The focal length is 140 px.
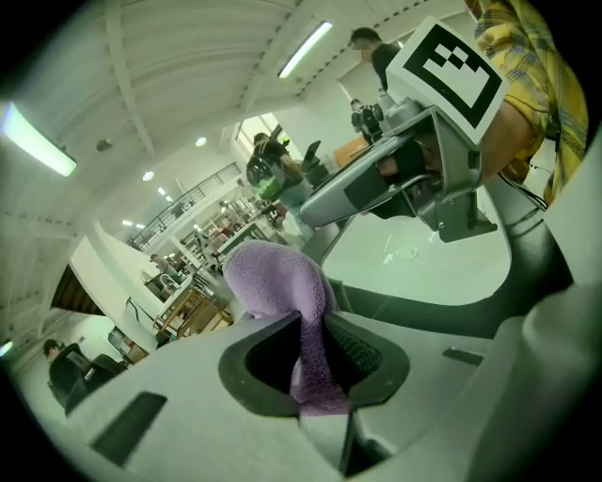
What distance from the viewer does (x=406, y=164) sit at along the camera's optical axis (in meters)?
0.084

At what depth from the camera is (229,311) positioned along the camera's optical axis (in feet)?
6.440

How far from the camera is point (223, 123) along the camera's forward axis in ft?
6.684

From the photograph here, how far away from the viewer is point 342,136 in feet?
10.963

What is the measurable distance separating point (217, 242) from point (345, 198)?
3.651m

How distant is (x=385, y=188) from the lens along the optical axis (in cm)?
9.3

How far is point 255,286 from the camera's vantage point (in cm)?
10.8

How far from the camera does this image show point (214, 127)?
1.961m

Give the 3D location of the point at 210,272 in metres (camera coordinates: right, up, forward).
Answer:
(-2.609, -0.826, 3.378)

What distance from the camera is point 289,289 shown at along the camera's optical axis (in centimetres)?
10.5

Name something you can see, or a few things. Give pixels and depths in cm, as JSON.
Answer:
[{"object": "cloth", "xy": [282, 282], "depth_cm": 10.7}]

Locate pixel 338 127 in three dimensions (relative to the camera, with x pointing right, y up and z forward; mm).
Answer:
(850, 3119, 3222)

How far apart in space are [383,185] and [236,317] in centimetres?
221.4

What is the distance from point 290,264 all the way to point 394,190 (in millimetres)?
97
